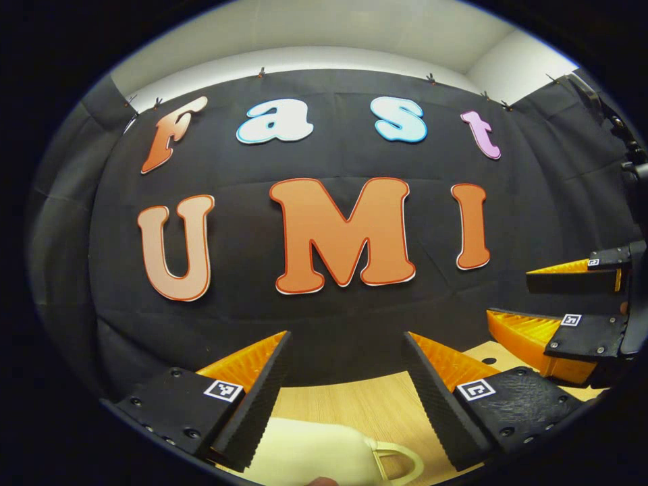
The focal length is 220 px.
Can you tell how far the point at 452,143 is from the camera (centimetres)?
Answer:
56.4 centimetres from the camera.
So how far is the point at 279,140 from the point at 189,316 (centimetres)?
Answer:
About 61.9 centimetres.
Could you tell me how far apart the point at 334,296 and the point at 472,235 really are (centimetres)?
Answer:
Roughly 48.1 centimetres.
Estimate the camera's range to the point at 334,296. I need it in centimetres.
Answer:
Around 54.2 centimetres.
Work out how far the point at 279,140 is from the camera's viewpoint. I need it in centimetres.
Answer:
The depth is 52.5 centimetres.
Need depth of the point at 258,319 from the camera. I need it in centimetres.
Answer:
I'd say 52.7 centimetres.
